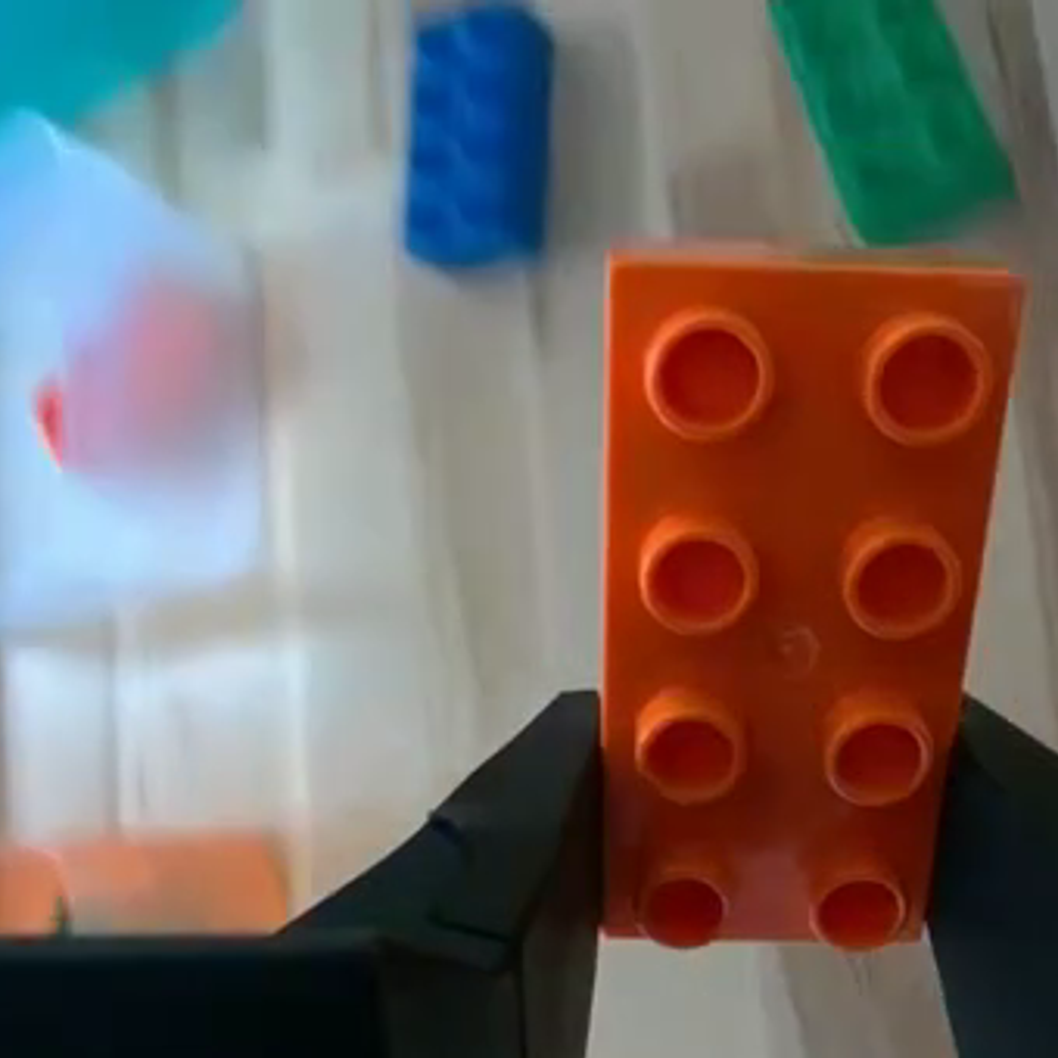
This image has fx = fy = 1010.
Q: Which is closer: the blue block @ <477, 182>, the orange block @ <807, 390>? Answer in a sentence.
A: The orange block is closer to the camera.
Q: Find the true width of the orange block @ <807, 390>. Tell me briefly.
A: Maybe 3.0 centimetres.
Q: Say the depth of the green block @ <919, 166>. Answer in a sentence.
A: The depth is 19.4 centimetres.
